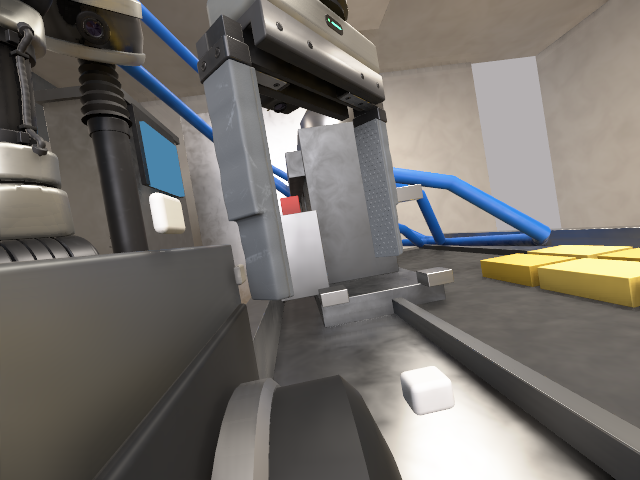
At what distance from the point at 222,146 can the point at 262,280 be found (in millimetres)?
72

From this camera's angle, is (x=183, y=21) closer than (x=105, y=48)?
No

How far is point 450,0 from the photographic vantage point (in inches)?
121.72

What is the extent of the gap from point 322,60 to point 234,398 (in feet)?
0.600

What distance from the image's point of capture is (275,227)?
0.145 metres

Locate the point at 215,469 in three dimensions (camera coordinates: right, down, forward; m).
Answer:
(-0.025, 0.056, 0.070)

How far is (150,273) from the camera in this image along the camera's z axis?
0.264 ft

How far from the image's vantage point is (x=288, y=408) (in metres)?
0.089

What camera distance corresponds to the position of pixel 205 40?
0.146 m

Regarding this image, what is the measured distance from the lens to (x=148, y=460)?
53 millimetres

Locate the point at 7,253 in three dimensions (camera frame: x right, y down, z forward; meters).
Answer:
(-0.306, 0.013, 0.282)

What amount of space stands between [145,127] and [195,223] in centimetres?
273.9

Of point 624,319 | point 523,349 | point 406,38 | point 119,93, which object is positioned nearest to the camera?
point 523,349

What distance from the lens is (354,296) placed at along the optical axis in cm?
67.4

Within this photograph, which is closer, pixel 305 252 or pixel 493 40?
pixel 305 252

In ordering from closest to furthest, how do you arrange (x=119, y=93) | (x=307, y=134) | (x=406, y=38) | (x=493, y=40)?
1. (x=119, y=93)
2. (x=307, y=134)
3. (x=406, y=38)
4. (x=493, y=40)

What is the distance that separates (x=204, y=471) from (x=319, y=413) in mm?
33

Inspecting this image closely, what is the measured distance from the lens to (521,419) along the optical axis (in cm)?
28.9

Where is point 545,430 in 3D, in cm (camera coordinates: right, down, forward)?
(21.1, 17.8, 27.0)

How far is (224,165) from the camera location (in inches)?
5.88

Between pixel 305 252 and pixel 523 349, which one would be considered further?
pixel 305 252

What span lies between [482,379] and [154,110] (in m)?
4.898

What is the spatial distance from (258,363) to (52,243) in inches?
10.65
